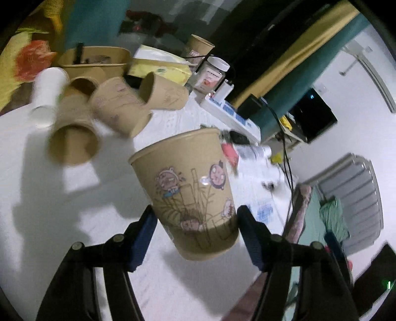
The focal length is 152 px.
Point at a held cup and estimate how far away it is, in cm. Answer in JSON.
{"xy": [188, 195], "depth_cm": 8.8}
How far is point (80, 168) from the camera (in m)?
0.161
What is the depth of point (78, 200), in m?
0.142
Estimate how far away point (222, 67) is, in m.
0.346
